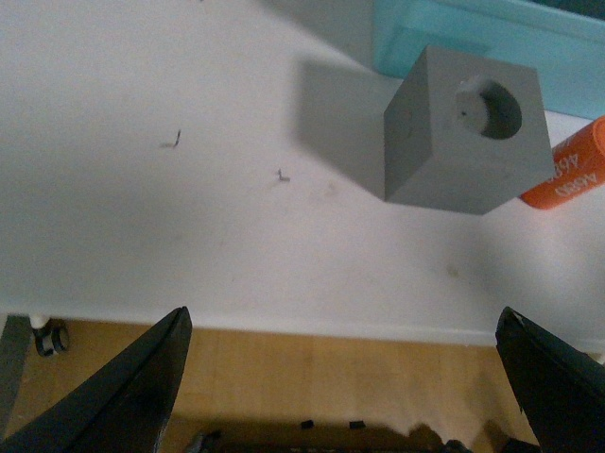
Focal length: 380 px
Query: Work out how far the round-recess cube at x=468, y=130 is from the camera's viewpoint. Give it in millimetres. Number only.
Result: 249
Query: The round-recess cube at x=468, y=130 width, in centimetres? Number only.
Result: 12.7
